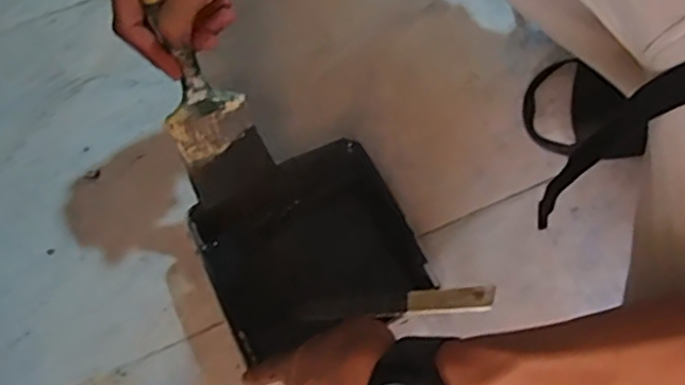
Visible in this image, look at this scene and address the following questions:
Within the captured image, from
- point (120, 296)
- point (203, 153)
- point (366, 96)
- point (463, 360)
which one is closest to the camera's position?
point (463, 360)

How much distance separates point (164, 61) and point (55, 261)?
9.87 inches

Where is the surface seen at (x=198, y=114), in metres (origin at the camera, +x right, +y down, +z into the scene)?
(-0.109, -0.059, 0.527)

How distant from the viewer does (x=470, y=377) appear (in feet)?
1.04

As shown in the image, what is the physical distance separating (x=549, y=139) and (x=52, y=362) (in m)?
0.49

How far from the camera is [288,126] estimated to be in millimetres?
679

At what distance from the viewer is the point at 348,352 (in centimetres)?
36.5

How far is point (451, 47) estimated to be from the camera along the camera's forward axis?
0.72 metres

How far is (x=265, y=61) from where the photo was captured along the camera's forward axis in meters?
0.71

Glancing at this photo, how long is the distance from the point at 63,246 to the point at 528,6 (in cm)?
46.6

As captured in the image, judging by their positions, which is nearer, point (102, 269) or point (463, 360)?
point (463, 360)

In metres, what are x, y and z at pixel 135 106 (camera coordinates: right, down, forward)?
(-0.207, -0.086, 0.701)

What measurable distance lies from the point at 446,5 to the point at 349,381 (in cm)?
50.0

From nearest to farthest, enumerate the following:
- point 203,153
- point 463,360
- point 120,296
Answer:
point 463,360 < point 203,153 < point 120,296

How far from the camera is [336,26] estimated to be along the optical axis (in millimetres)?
736

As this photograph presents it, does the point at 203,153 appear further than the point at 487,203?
No

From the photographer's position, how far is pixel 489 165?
0.67m

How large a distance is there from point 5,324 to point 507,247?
17.71 inches

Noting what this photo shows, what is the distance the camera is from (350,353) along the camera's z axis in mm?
363

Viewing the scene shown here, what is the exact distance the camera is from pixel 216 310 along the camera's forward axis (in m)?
0.61

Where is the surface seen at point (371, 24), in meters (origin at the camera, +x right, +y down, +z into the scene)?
(0.031, -0.177, 0.736)

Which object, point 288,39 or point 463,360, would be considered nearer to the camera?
point 463,360

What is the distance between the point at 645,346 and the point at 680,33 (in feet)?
0.63
